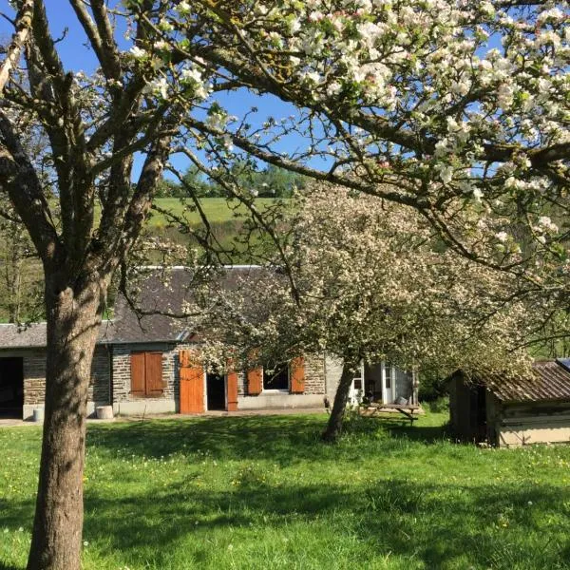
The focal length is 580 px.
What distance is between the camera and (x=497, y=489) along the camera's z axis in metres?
8.41

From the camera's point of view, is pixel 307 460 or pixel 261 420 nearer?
pixel 307 460

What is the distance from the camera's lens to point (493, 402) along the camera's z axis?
16.0 metres

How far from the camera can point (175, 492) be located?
952cm

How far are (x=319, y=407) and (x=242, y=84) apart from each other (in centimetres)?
2265

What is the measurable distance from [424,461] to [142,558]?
9.30 m

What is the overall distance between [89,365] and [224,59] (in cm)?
290

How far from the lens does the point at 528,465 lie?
12.9 metres

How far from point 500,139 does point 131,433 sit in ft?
56.1

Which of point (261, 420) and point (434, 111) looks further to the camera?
point (261, 420)

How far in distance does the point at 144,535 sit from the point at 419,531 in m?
2.94

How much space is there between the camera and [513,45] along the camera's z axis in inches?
187

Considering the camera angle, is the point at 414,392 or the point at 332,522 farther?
the point at 414,392

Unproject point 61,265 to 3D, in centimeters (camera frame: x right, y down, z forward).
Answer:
(-198, -17, 513)

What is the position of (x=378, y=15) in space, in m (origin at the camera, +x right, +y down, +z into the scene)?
(0.67, -1.92, 4.14)

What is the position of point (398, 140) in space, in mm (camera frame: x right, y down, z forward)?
(859, -1096, 4395)

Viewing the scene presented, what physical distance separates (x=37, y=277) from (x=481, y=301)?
28.5 m

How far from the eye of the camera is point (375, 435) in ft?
54.5

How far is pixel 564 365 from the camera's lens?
57.5 feet

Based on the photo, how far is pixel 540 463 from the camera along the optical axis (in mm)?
13000

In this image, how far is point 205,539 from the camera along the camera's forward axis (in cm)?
593

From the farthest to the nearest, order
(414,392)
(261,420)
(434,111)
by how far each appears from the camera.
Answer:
(414,392) → (261,420) → (434,111)

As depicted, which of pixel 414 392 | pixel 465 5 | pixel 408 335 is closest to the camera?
pixel 465 5
